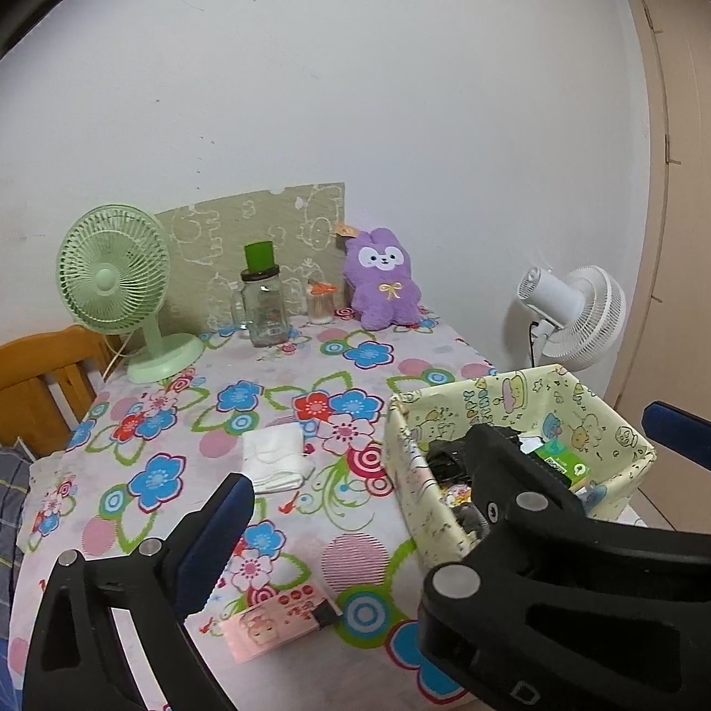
(1) Estimate the width of the fluffy purple plush: is it below 5 centimeters? Answer yes or no.
Solution: No
(2) If the robot picked up the pink card and carried it to the flowered cloth at x=150, y=453, would that object end up farther from the camera or closer to it than where it started?
Solution: Farther
(3) To bring the fluffy purple plush to the white towel at x=274, y=460, should the robot move it toward the left or the right side of the image?
Solution: Left
(4) From the green fan at x=113, y=257 to the pink card at x=283, y=618: what is the 3D move in camera-relative left/right, up/down and forward/back?
Solution: Right 31.8 centimeters, down 35.7 centimeters and back 14.5 centimeters
(5) Pretend the robot grabs the fluffy purple plush and brings it to the flowered cloth at x=150, y=453. Does the gripper carry it left or right in the frame?
Solution: Left
(6) Along the camera's depth axis, is the fluffy purple plush closer or farther than the green fan?
Solution: Farther
(7) Answer up or down. In the frame, which way is the green fan from the flowered cloth at x=150, y=453?
Solution: Up
